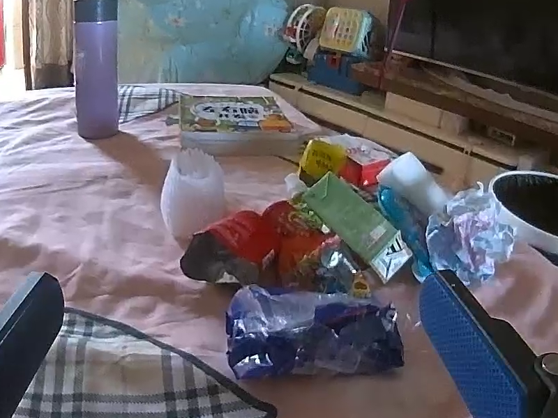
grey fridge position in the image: grey fridge not visible
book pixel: (234, 120)
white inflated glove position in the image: can't see any white inflated glove
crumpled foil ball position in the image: (468, 235)
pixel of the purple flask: (96, 68)
